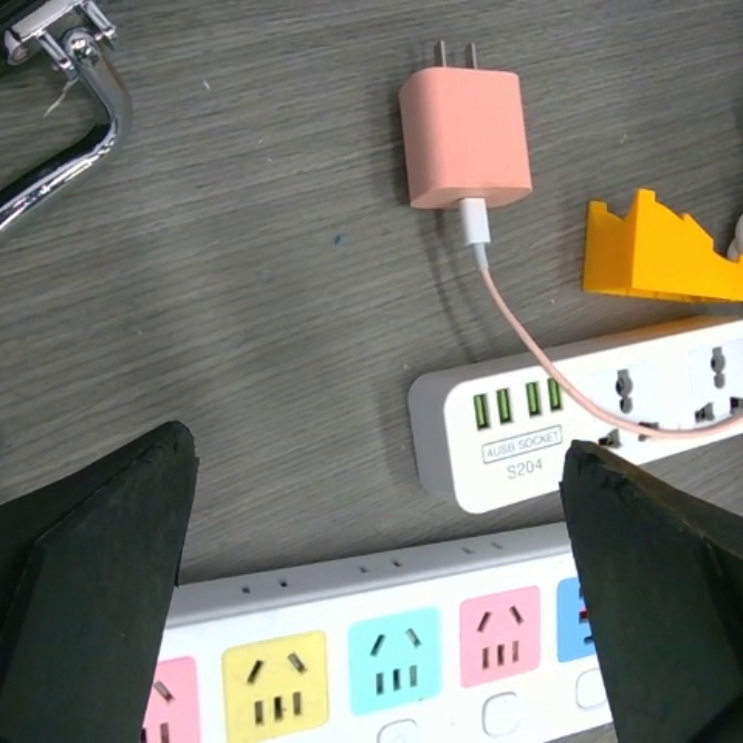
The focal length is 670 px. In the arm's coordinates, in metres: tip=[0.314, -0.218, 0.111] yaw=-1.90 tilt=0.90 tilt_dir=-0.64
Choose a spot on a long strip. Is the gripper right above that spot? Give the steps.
Long strip: at (387, 650)
Where the gripper would land: (281, 416)
Error right in the picture ≈ 0.030 m
Error up in the picture ≈ -0.079 m
Picture right, in the arm's axes = (cos(yaw), sin(yaw)) = (cos(-1.90), sin(-1.90)) = (-0.323, -0.946)
Picture up, in the arm's axes = (-sin(yaw), cos(yaw)) = (0.946, -0.323)
Move = error right × picture right + error up × picture up = 0.030 × (-0.323, -0.946) + (-0.079) × (0.946, -0.323) = (-0.084, -0.003) m
New position = tip + move = (0.314, -0.218) + (-0.084, -0.003) = (0.230, -0.221) m
Length of the move = √((-0.084)² + (-0.003)²) = 0.084 m
Lined up (within 0.02 m)? 0.084 ≥ 0.02, so no
